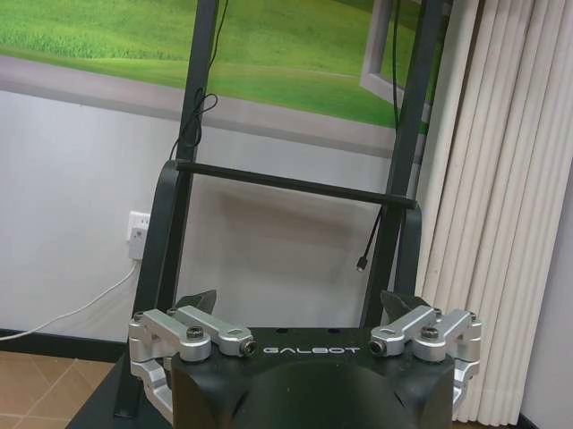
What is the distance between the camera and the spot at pixel (x=241, y=209) (centimetres)?
Answer: 97.3 cm
What's the additional depth of the spot at pixel (x=495, y=193) compared with the spot at pixel (x=159, y=253) (centimetres)?
Answer: 18.0 cm
Find the depth of the spot at pixel (x=251, y=46). Measure in centimetres.
Answer: 92.4 cm
What's the z-distance of the spot at pixel (x=450, y=298) from the camera (centimetres)?
Answer: 89.3 cm
How far are the spot at pixel (x=535, y=205) and the spot at pixel (x=159, y=253) from each other (centimetres)?
Answer: 91.7 cm
